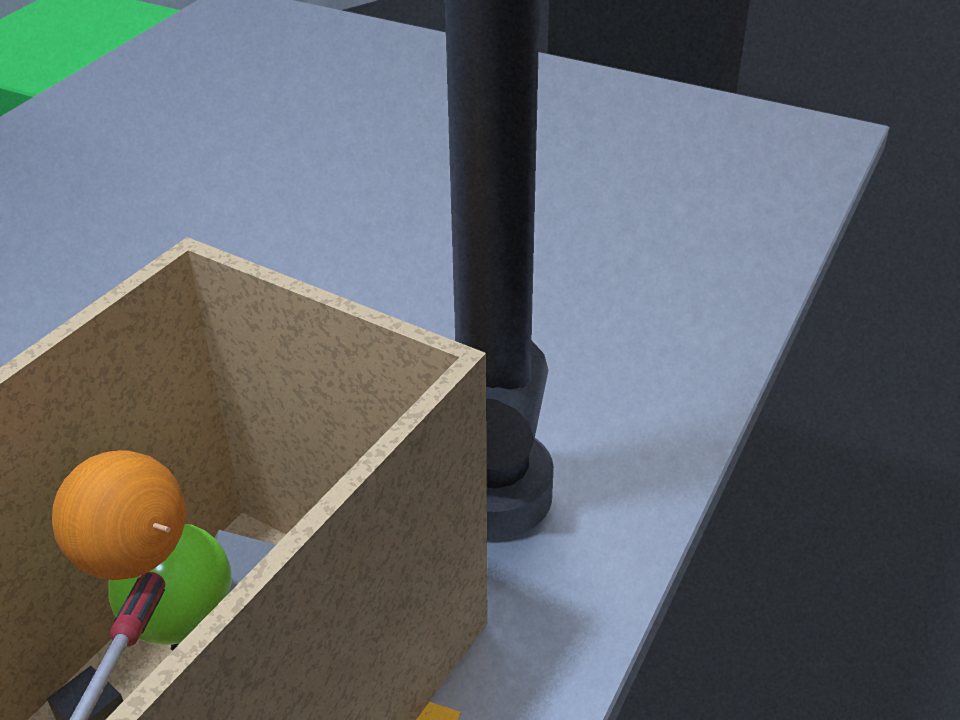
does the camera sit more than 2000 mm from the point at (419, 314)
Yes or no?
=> no
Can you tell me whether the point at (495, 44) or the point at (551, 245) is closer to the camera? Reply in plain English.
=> That's the point at (495, 44).
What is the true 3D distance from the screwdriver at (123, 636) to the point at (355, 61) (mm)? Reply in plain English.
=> About 921 mm, straight-line.
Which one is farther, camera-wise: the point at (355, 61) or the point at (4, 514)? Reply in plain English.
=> That's the point at (355, 61).
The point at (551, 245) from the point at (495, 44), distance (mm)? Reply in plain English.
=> About 483 mm apart.
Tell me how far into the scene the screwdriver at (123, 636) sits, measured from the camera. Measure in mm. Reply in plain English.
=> Around 532 mm.
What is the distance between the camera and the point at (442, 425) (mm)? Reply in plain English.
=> I'd estimate 561 mm.
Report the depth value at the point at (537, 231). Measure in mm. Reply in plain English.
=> The camera is 1054 mm from the point at (537, 231).
